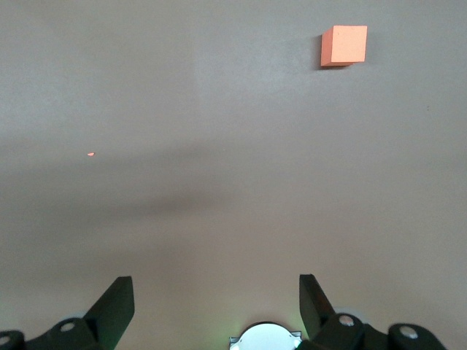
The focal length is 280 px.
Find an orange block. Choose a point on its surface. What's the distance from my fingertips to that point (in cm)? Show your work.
Where the fingertips would meet: pixel (216, 278), depth ~ 16.4 cm
Orange block: pixel (344, 45), depth ~ 49.8 cm
Forward = object depth - fingertip depth = 49.8 - 16.4 = 33.4 cm
Right of the fingertips ~ 20.5 cm
Down from the fingertips ~ -29.2 cm
Total distance = sqrt(forward**2 + right**2 + down**2) = sqrt(33.4**2 + 20.5**2 + (-29.2)**2) = 48.9 cm
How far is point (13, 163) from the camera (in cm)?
60.2
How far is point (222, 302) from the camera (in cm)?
69.4
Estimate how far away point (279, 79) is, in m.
0.564
